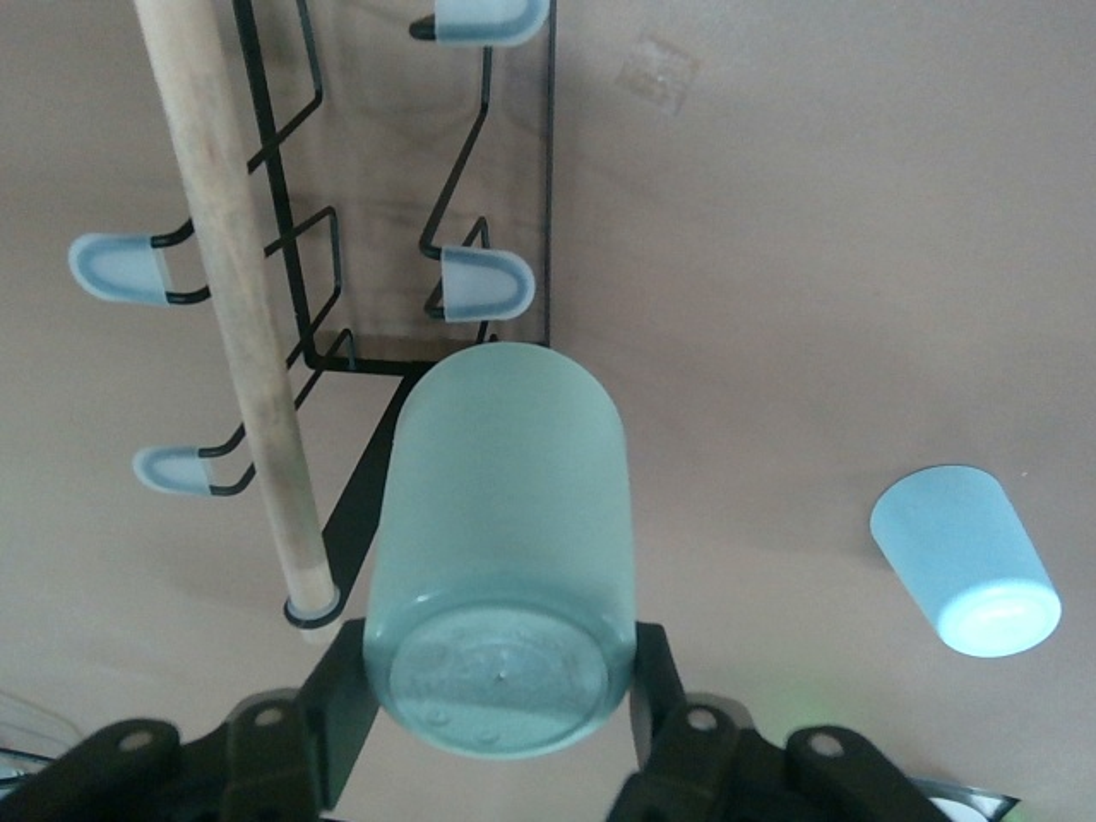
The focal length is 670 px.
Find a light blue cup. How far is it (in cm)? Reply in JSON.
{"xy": [500, 620], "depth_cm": 12.9}
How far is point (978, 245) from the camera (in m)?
0.306
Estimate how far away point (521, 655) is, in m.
0.133
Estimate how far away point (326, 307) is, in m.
0.341
